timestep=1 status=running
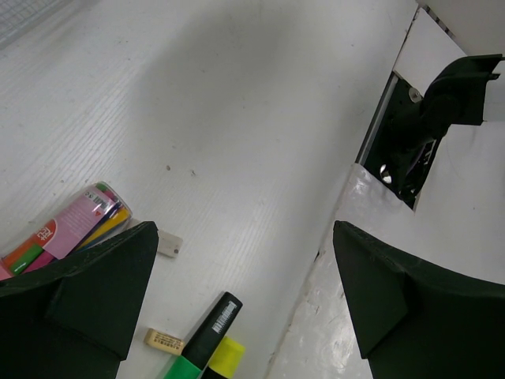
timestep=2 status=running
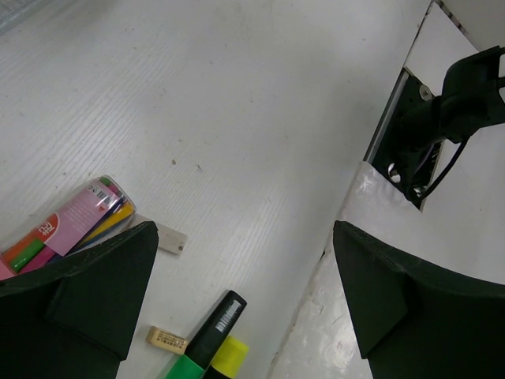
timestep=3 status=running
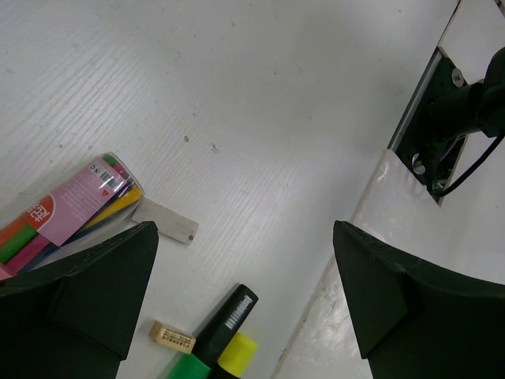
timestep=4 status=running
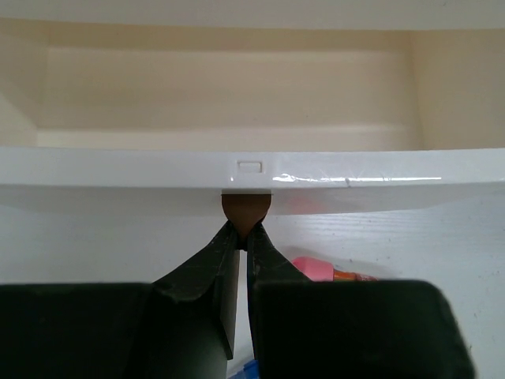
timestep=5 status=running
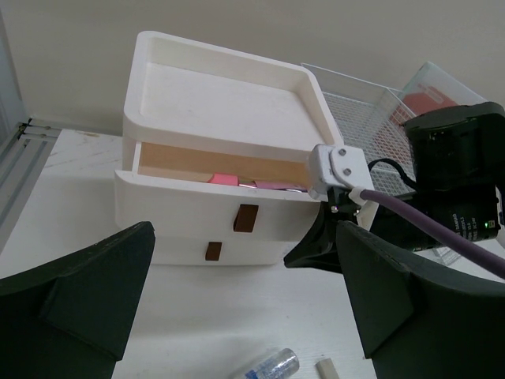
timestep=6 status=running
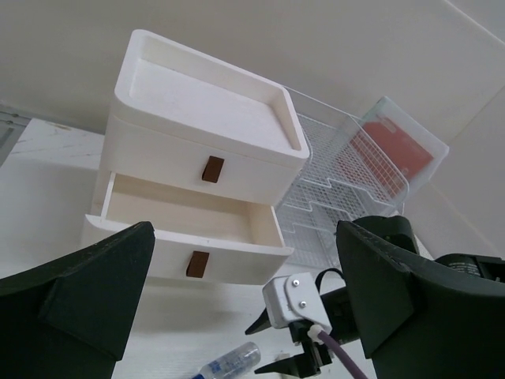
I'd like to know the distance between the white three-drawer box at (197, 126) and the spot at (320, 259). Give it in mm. 454 mm
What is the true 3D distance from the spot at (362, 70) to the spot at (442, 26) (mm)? 192 mm
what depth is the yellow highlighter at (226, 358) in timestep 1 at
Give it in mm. 302 mm
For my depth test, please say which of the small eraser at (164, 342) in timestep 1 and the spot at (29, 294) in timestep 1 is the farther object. The small eraser at (164, 342) in timestep 1
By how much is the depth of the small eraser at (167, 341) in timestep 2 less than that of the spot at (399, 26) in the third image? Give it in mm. 156 mm
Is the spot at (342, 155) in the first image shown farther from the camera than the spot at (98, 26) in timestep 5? No
